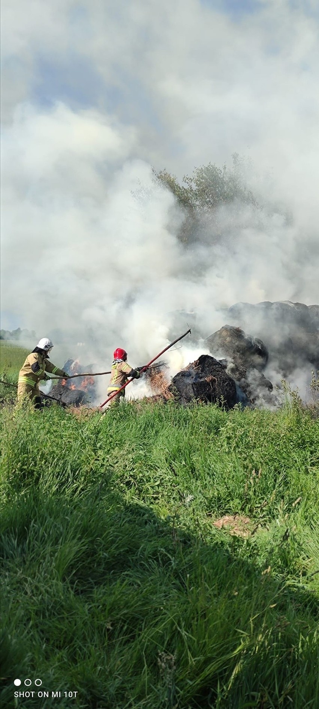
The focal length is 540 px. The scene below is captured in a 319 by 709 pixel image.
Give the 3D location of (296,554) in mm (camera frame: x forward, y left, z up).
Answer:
(4098, -1049, -1528)

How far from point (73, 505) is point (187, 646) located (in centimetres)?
141

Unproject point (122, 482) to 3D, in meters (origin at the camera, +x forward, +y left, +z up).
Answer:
(4.91, 0.33, -1.18)

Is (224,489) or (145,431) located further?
(145,431)

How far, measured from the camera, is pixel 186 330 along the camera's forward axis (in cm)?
1655

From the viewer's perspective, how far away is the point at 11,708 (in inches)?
91.4

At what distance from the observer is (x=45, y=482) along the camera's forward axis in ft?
13.6

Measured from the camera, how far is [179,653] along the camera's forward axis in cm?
273

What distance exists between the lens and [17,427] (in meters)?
4.63

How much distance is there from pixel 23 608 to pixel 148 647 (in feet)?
2.24

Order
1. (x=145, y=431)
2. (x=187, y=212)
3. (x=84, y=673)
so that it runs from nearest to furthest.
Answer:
(x=84, y=673) < (x=145, y=431) < (x=187, y=212)

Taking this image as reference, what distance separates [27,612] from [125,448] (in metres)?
2.63

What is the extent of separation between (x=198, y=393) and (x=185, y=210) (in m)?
27.9

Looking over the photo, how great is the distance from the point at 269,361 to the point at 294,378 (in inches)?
35.7

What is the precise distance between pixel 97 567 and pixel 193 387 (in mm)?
7305

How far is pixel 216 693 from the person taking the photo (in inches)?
103

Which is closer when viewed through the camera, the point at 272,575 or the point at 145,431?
the point at 272,575

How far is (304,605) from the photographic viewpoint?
145 inches

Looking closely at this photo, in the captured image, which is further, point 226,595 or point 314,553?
point 314,553

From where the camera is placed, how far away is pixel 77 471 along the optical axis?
4.53m

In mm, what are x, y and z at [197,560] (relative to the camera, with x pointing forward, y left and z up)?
(3547, -251, -1360)

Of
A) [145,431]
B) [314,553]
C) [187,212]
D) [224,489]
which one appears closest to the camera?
[314,553]

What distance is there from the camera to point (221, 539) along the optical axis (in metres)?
4.15
